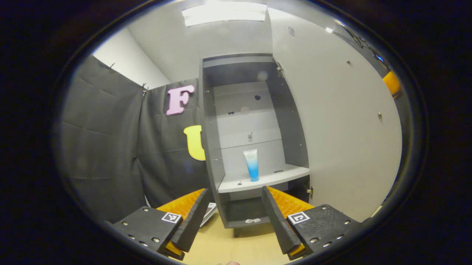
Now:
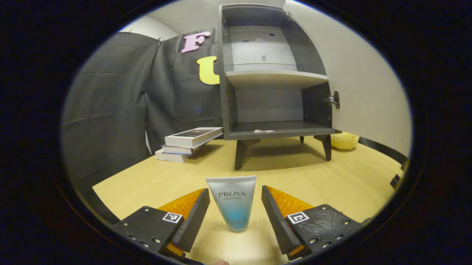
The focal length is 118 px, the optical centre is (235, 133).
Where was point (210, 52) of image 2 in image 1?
[195, 117]
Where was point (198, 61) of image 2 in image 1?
[185, 130]
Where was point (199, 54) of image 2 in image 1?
[185, 120]
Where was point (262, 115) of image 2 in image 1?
[254, 195]
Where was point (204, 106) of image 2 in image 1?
[197, 179]
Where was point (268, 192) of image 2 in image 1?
on the gripper
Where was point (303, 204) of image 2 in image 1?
on the gripper
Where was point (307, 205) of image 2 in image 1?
on the gripper
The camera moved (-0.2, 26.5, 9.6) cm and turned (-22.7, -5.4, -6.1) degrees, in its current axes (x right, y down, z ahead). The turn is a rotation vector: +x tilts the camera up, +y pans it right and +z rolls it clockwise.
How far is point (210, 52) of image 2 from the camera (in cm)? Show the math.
Same point in image 1: (195, 117)
Lens distortion: too large to triangulate
Depth ~ 77.1 cm
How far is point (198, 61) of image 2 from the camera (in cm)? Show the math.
Same point in image 1: (185, 130)
Lens distortion: too large to triangulate
Depth ~ 78.5 cm
